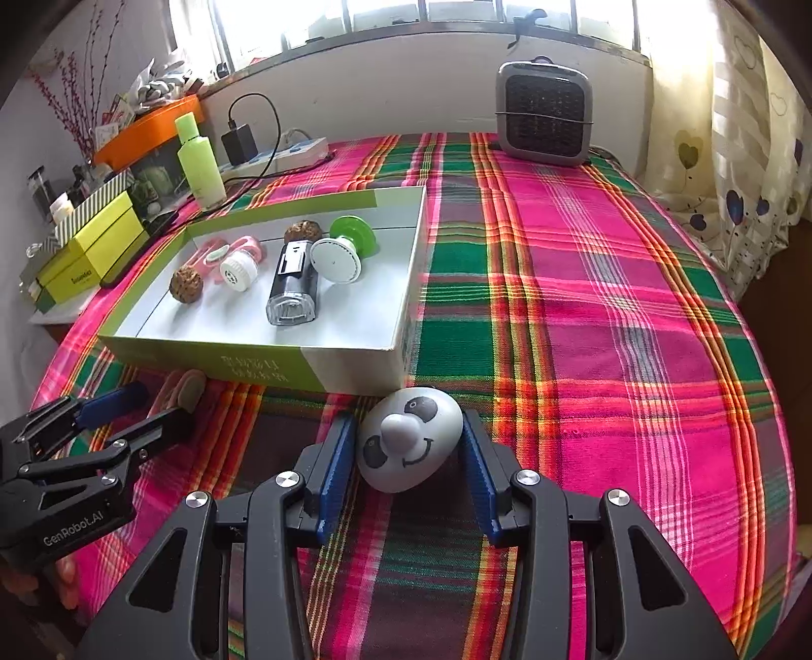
Q1. With a depth crop keeping only points farther than some threshold, which of the white panda-face toy at 407,436 or the grey heater at 542,99 could be kept while the other is removed?
A1. The grey heater

Q2. To put a marker next to the grey heater at 542,99 on the side farthest from the white panda-face toy at 407,436, should it go on the left or right of the grey heater at 542,99 in the photo?
A2. Right

Q3. Seen from the camera, which direction should I sweep my arm to get from the grey heater at 542,99 over to the white panda-face toy at 407,436: left or right?
A3. Left

Q4. Which statement about distance from the camera is true: the white panda-face toy at 407,436 is nearer or the grey heater at 542,99 is nearer?
A4. The white panda-face toy is nearer

Q5. Of the left or right border of the picture, which does the plaid cloth at 573,317 sit away from?
A5. Left

